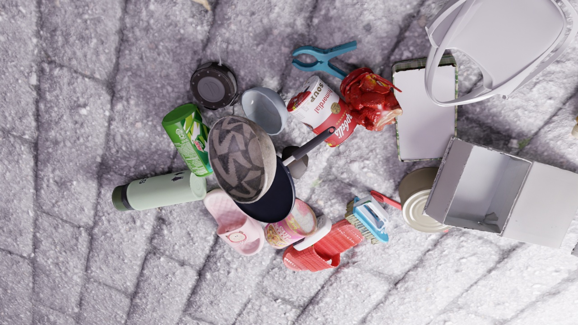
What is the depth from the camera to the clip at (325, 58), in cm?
78.1
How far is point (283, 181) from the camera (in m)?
0.86
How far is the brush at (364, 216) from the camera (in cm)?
96.6
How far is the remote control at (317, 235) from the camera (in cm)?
101.3
